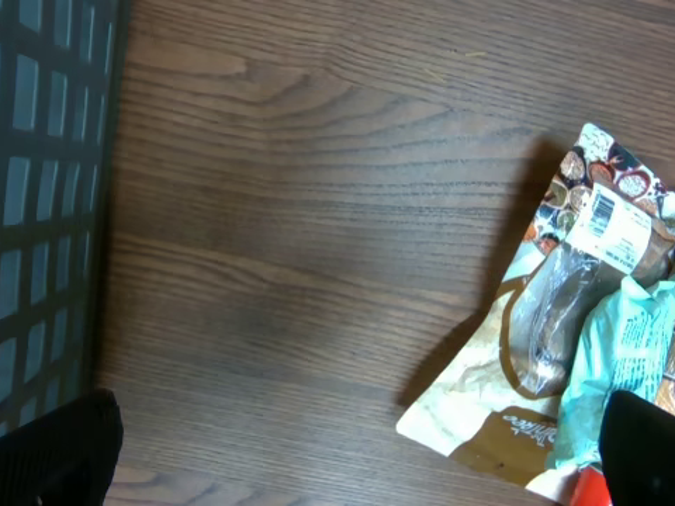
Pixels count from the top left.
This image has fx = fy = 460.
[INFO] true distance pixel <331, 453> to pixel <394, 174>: 19.8cm
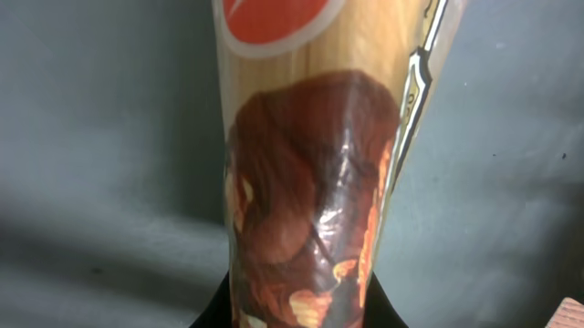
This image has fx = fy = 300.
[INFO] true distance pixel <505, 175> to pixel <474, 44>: 5.9cm
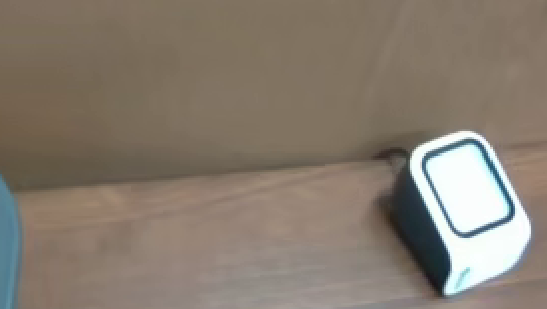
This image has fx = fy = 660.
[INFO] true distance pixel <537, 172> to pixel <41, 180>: 52.7cm
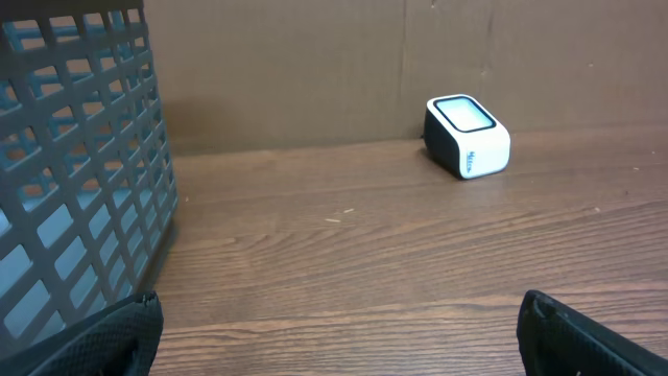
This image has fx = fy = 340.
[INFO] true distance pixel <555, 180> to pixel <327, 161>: 34.4cm
